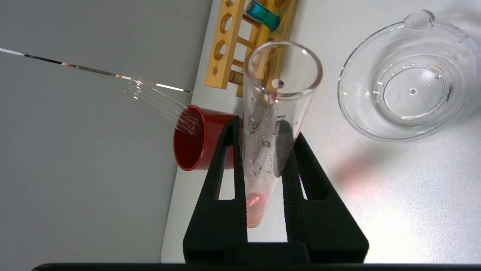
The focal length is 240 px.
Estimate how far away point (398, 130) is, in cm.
20.5
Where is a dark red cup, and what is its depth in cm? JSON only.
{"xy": [194, 146], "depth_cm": 34.0}
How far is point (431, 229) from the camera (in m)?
0.18
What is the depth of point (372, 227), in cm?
21.6
